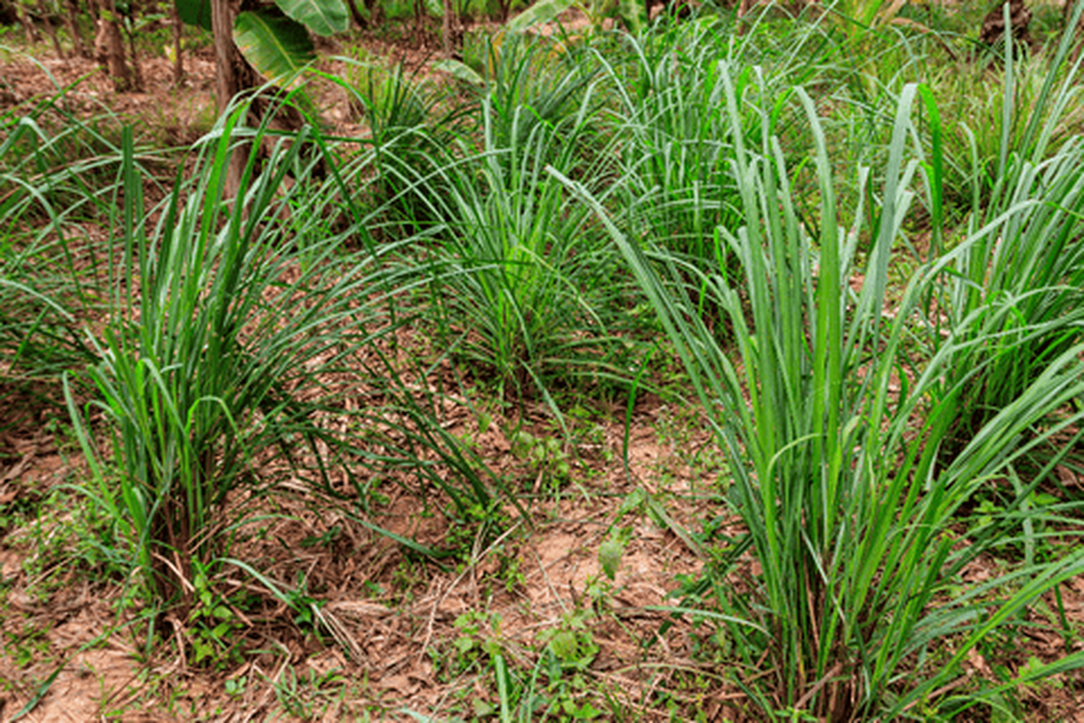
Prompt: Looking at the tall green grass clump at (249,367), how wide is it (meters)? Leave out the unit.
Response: 1.00

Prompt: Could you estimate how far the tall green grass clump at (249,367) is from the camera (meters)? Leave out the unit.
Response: 1.86

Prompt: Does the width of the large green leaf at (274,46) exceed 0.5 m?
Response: Nope.

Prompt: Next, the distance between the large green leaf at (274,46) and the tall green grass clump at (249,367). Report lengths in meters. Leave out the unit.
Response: 1.78

